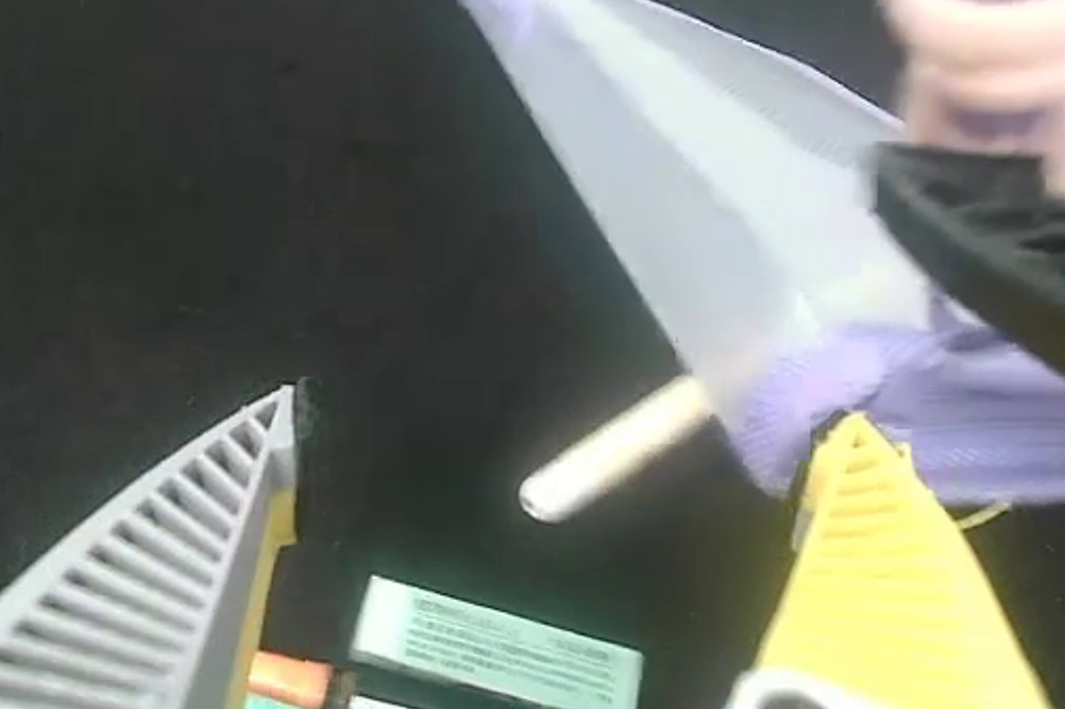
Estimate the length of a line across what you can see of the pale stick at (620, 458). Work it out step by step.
Real size ≈ 1.5 cm
Endpoints: (600, 428), (632, 477)
Size in the image = sqrt((632 - 600)^2 + (477 - 428)^2) = 59 px
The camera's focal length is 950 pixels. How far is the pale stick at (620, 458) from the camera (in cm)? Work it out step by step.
Distance from the camera = focal length * real size / size in the image = 950 * 1.5 / 59 = 24.2 cm
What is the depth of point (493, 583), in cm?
23.4
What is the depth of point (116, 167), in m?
0.302
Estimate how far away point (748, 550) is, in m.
0.245
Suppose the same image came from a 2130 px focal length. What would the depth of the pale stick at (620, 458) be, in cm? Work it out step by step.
Distance from the camera = focal length * real size / size in the image = 2130 * 1.5 / 59 = 54.2 cm
